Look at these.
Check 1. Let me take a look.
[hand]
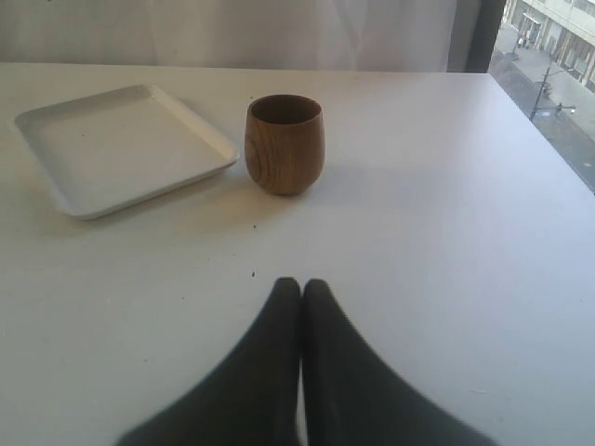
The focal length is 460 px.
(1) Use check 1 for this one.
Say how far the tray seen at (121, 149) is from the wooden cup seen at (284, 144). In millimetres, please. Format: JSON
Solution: {"answer_mm": 216}
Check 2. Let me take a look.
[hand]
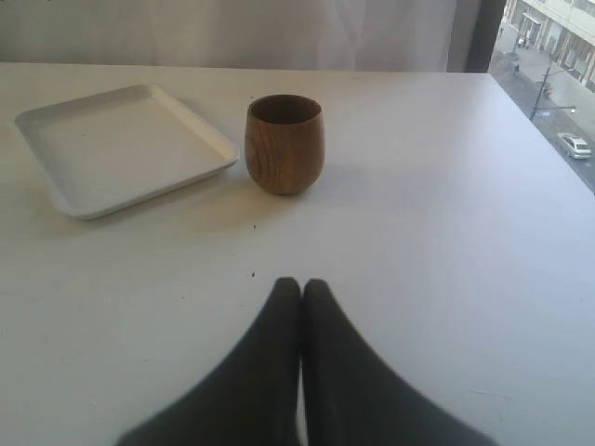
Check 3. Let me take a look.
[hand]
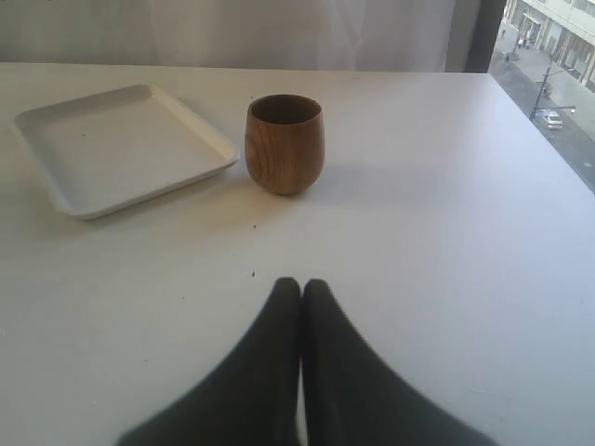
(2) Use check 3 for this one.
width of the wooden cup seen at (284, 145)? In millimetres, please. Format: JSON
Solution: {"answer_mm": 78}
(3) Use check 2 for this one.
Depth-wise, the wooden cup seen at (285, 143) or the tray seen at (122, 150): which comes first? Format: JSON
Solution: {"answer": "wooden cup"}
